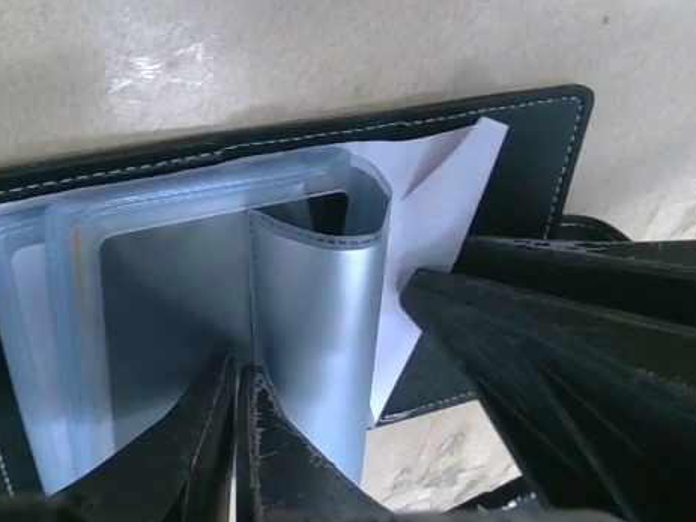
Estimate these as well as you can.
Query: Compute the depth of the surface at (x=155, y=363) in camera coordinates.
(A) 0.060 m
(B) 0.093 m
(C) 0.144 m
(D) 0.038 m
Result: C
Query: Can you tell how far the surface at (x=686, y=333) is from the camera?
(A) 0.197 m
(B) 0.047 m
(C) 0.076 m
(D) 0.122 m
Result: D
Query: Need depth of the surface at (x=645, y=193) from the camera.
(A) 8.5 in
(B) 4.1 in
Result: A
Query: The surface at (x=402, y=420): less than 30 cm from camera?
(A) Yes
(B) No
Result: A
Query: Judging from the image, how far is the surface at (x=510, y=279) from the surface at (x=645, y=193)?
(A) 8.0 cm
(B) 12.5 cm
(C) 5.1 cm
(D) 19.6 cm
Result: A
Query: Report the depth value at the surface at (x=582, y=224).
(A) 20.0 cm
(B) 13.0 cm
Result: A
